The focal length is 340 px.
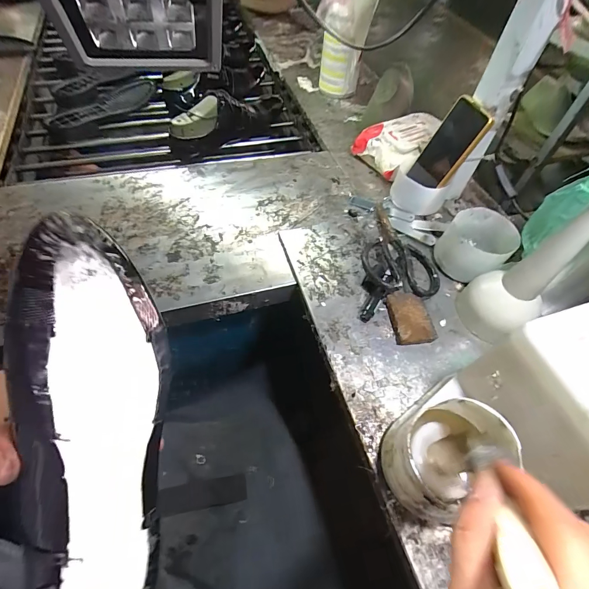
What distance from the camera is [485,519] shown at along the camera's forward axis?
0.176 m

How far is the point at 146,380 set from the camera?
0.229 metres

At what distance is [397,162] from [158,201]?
16.05 inches

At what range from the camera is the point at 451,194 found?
1.894 ft

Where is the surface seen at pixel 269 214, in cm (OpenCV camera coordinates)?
(-4.1, -13.1, 55.6)

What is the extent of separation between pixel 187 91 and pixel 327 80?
338mm

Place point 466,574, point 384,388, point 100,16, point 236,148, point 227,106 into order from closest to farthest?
point 466,574, point 100,16, point 384,388, point 227,106, point 236,148

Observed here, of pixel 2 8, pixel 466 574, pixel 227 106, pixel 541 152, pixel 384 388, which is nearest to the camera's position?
pixel 466 574

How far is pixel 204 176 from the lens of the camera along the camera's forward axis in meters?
0.606

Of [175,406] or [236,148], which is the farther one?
[236,148]

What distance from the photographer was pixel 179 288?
45.9 cm

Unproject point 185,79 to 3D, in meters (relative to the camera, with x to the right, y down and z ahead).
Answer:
(-0.245, -0.484, 0.768)

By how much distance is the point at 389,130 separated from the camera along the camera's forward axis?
25.28 inches

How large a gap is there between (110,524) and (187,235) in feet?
1.266

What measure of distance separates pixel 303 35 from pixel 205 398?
1.127 metres

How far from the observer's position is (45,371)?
0.630 ft

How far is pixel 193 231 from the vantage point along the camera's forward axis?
52.4 centimetres

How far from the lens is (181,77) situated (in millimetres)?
765

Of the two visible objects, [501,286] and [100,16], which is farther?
[501,286]

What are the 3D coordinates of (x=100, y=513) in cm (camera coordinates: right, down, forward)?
(-11.8, 13.4, 20.8)

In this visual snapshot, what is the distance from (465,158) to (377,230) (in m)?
0.160

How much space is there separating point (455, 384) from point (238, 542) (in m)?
0.348
